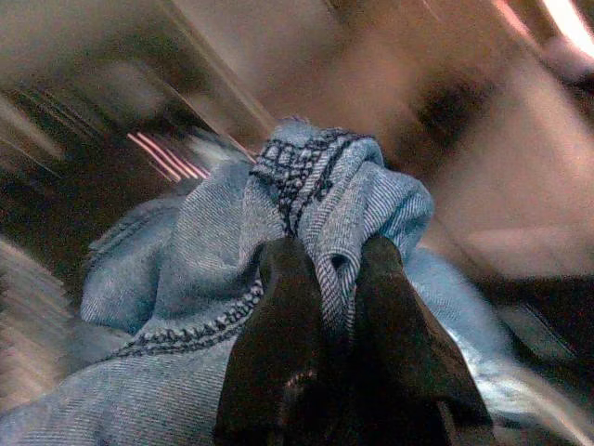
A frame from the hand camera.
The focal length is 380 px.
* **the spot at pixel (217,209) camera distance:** 0.127 m
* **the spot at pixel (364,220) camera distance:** 0.092 m
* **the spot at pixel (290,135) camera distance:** 0.118 m
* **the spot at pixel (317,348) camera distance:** 0.061 m
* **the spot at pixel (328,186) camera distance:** 0.098 m
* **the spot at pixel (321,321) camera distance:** 0.066 m
